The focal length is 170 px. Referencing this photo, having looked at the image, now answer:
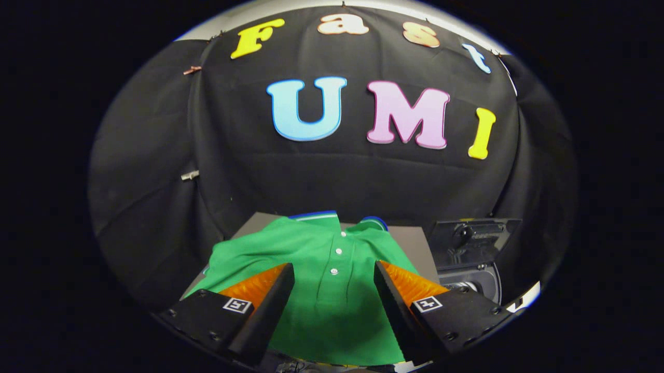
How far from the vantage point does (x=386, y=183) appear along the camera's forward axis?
0.750 metres

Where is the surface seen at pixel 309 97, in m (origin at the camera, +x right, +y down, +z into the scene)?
(-0.116, -0.456, 0.588)

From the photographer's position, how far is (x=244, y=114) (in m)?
0.625

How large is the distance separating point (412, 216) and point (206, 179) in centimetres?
115.3

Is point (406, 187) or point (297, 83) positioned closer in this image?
point (297, 83)

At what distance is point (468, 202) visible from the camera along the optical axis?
2.496ft

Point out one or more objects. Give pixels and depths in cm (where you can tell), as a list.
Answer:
- white strip (524, 299)
- green polo shirt (316, 253)
- dark washing machine (470, 259): 36.5 cm
- grey board (410, 248): 27.5 cm

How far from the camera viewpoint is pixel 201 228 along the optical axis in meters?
0.768

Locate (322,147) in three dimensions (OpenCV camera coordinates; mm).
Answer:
(-64, -223, 692)

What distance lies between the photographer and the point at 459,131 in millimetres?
595

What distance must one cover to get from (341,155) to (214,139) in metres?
0.683

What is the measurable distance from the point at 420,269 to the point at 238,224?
1.045 meters

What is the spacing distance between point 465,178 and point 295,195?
878mm

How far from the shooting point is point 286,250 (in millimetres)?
195

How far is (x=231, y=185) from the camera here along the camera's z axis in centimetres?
80.7

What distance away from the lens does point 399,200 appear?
2.575ft

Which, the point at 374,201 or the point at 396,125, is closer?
the point at 396,125
